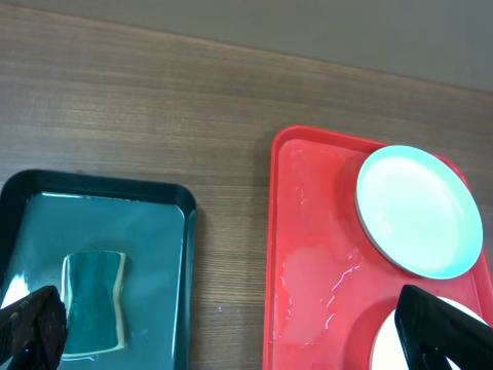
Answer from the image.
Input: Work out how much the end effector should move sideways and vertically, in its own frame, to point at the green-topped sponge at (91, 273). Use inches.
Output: Go 5.0 inches to the left and 5.4 inches down.
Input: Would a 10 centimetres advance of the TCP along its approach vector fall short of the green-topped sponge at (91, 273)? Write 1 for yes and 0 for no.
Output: 1
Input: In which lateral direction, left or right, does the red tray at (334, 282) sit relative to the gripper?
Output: Right, I think.
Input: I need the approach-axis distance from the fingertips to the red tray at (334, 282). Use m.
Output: 0.226 metres.
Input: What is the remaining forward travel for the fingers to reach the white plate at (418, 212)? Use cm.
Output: 31.8 centimetres more.
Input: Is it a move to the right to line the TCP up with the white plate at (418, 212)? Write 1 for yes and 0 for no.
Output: 1
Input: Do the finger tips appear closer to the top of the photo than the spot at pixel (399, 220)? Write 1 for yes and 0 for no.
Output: 0.
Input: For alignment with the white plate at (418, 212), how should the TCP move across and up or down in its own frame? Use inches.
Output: Aligning the claw with the white plate at (418, 212) in the gripper frame takes 10.0 inches to the right and 6.2 inches down.
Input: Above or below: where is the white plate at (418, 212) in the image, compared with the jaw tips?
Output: The white plate at (418, 212) appears above the jaw tips in the image.
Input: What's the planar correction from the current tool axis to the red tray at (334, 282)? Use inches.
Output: Aligning the claw with the red tray at (334, 282) in gripper coordinates takes 4.7 inches to the right and 7.8 inches down.
